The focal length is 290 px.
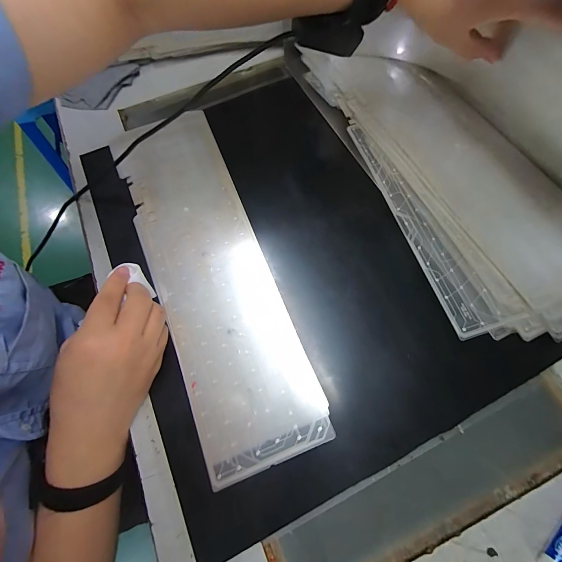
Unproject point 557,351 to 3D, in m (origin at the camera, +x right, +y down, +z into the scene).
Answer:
(0.264, 0.068, 0.281)

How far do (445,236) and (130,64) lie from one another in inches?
19.95

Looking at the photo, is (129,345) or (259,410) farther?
(259,410)

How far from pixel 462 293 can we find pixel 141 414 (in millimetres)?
325

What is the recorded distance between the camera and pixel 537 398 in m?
0.267

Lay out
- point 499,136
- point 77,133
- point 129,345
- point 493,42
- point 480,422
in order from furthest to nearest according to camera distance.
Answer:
point 77,133 → point 499,136 → point 493,42 → point 480,422 → point 129,345

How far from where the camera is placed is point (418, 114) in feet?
1.180

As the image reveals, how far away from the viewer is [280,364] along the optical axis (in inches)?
10.96

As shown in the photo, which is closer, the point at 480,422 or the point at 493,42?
the point at 480,422

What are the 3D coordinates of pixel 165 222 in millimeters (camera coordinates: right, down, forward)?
(-136, -69, 345)

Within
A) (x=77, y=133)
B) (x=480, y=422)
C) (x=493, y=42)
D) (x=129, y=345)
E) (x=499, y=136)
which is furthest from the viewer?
(x=77, y=133)

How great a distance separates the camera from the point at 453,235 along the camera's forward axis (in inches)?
11.80

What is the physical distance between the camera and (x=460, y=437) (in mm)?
257

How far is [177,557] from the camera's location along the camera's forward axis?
231 mm

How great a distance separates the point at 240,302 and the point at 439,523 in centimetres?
25.2

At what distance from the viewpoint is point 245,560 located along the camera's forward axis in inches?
9.06

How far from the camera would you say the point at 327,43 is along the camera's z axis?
12.08 inches

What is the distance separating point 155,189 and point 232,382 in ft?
0.833

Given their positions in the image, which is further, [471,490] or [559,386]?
[559,386]

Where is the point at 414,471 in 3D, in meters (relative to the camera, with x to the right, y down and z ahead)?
(0.113, 0.161, 0.248)

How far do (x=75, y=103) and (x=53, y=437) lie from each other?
452mm

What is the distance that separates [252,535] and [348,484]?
8.7 cm

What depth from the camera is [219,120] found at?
45.0 cm
